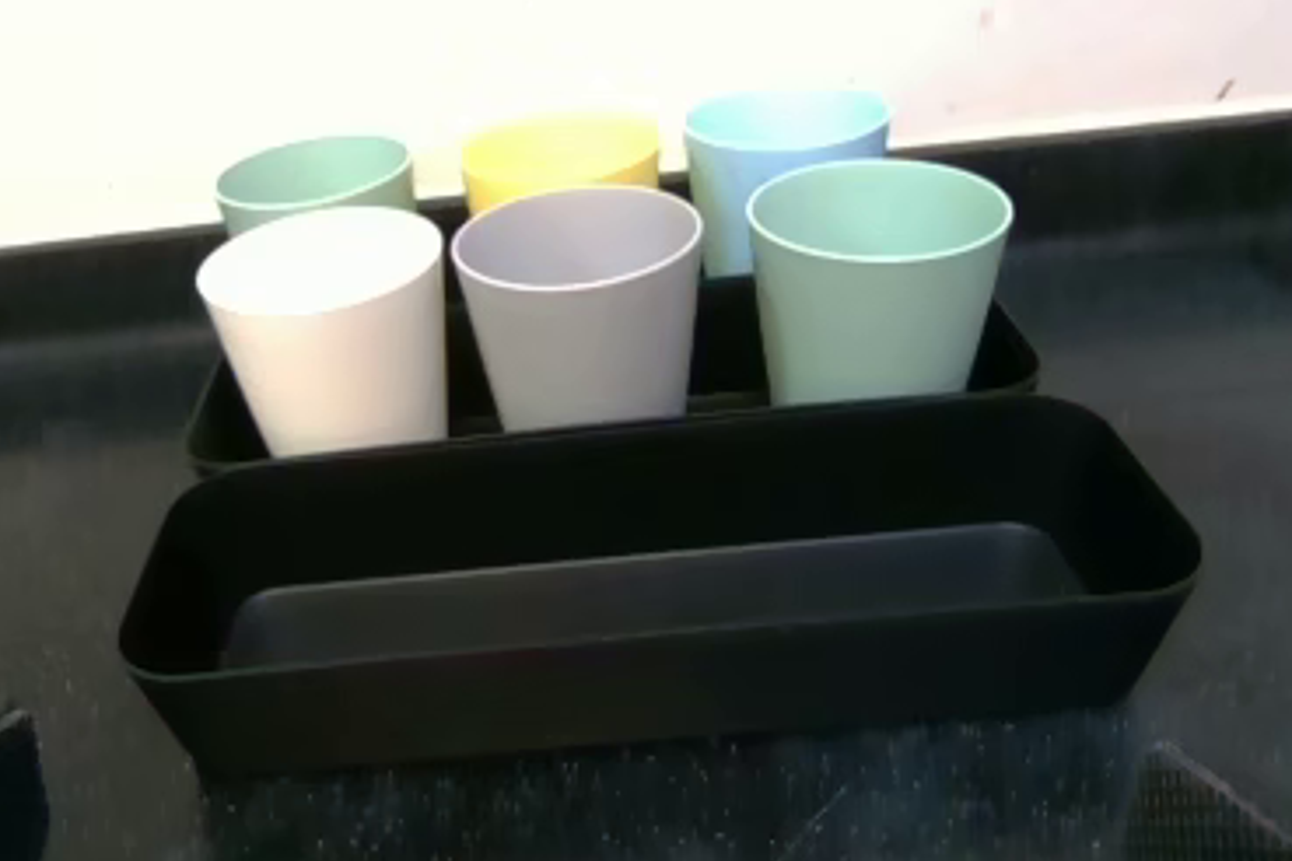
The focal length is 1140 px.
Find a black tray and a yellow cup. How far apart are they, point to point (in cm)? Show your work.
Black tray: pixel (877, 561), depth ≈ 32.7 cm
Yellow cup: pixel (572, 148), depth ≈ 41.8 cm
Offset in the image plane ≈ 16.5 cm
Depth offset = 41.8 - 32.7 = 9.1 cm
Straight-line distance = √(offset in the image plane² + depth offset²) = √(16.5² + 9.1²) = 18.8 cm
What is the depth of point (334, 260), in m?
0.378
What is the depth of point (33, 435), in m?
0.455
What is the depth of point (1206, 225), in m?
0.477
